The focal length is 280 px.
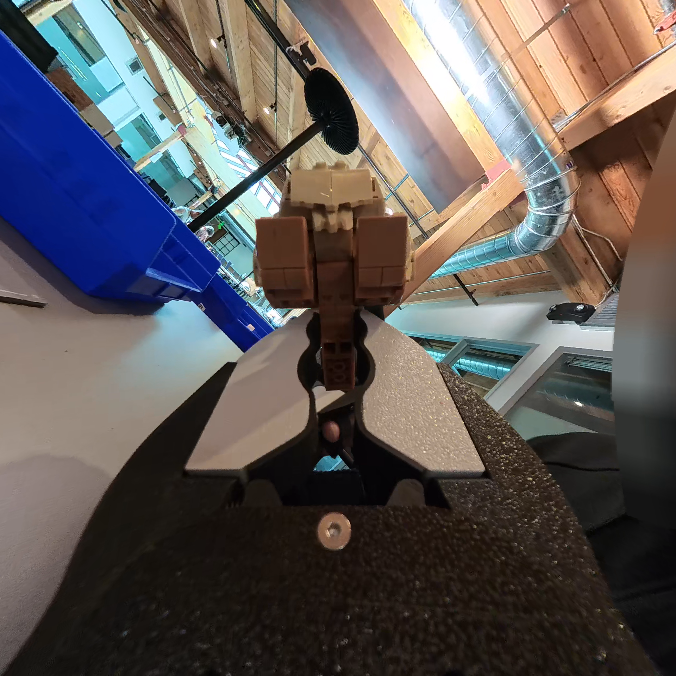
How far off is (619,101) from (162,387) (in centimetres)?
248.3

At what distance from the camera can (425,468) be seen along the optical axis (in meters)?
0.063

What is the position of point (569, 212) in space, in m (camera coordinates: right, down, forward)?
(1.432, -0.777, 1.757)

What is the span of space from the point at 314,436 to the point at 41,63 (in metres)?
3.390

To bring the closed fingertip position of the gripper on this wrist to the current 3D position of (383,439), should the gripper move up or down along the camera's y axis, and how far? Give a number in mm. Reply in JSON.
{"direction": "down", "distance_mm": 35}

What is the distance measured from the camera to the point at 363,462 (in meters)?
0.074

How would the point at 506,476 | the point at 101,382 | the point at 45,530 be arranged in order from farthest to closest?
the point at 101,382, the point at 45,530, the point at 506,476

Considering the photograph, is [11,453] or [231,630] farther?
[11,453]

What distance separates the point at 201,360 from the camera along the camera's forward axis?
37.1cm

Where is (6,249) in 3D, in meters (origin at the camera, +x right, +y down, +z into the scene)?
(-0.240, -0.064, 0.205)

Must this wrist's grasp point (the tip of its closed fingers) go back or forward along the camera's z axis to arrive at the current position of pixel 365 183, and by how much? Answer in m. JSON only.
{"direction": "back", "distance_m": 0.038}

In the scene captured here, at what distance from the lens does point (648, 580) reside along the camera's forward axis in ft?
0.609

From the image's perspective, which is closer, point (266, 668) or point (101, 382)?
point (266, 668)

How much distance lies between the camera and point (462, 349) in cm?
331.0

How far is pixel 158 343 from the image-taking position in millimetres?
299

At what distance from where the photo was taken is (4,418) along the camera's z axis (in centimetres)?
11.6

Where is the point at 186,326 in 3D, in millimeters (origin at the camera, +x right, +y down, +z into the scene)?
(-229, -17, 429)

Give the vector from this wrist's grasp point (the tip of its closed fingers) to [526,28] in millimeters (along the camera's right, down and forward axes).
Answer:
(1259, -2053, 1747)

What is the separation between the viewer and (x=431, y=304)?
4962 millimetres

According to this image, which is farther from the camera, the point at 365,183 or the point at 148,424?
the point at 148,424

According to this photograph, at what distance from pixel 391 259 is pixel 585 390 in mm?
2641

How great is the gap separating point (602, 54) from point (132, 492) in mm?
2931

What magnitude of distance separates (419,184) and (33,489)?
2.456 metres

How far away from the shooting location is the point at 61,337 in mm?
181

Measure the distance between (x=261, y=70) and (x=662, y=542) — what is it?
6291mm

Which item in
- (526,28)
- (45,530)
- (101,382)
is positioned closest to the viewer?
(45,530)

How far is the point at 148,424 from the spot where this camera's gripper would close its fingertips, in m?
0.148
